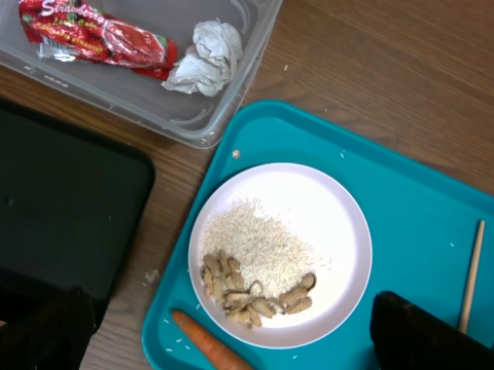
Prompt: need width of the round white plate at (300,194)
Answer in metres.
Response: ~0.186 metres

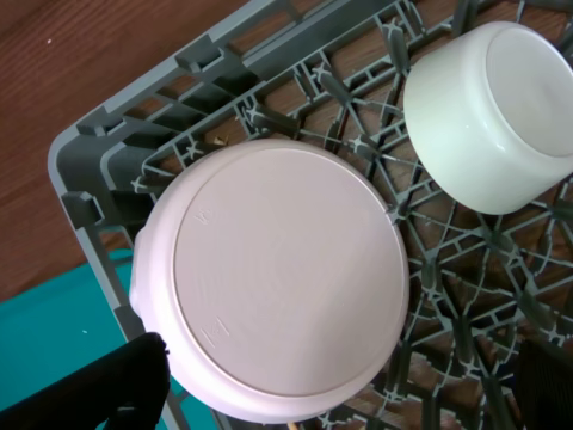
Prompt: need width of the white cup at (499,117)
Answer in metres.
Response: ~0.105 metres

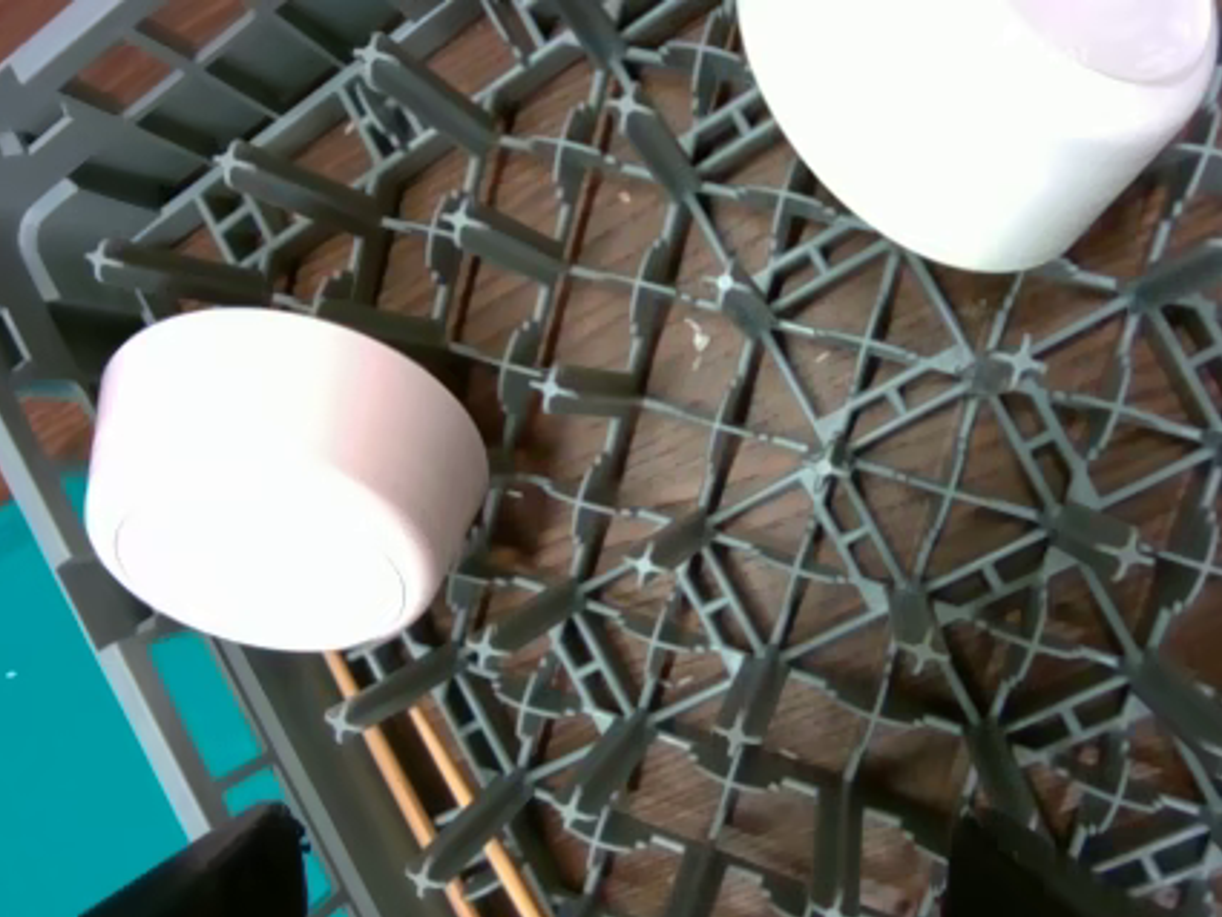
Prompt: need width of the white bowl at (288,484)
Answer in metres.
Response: ~0.102 metres

